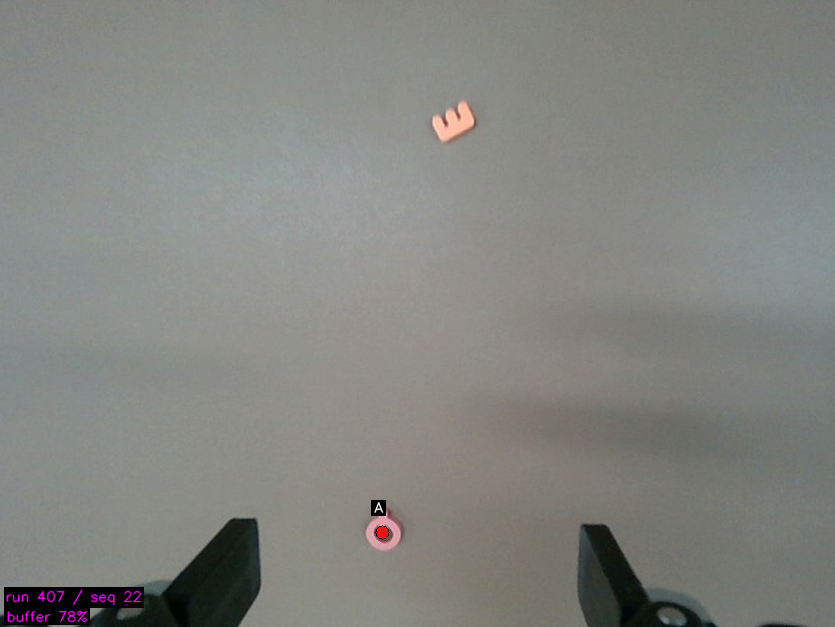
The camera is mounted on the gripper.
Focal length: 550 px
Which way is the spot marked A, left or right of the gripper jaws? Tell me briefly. Confirmed: left.
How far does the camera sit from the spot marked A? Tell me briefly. Estimated at 511 mm.
